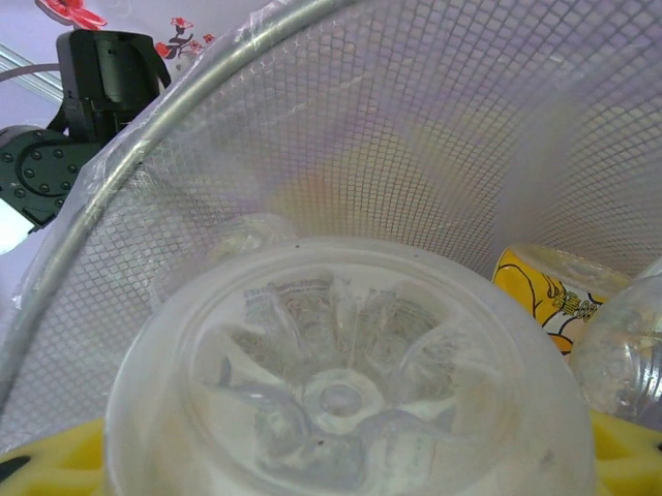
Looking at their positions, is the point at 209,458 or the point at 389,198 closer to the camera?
the point at 209,458

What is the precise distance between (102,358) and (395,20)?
165 millimetres

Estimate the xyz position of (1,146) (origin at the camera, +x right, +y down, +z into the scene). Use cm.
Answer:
(-23.4, -7.2, 28.1)

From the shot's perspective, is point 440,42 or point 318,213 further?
point 318,213

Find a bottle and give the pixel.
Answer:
(341, 393)

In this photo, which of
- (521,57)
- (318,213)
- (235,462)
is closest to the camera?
(235,462)

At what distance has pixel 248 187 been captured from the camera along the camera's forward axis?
0.560 ft

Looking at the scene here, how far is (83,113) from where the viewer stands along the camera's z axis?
0.308 m

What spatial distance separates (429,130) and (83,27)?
713 mm

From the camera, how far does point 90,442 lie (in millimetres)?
69

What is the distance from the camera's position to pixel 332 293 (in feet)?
0.315

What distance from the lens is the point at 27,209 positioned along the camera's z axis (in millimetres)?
291

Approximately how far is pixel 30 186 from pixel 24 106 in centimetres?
59.9

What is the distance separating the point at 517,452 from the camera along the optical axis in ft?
0.208

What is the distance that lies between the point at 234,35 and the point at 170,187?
64 millimetres

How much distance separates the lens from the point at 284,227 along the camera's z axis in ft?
0.619

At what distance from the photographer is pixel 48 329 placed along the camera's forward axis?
149mm

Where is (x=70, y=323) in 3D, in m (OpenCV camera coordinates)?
(-0.101, 0.029, 0.153)
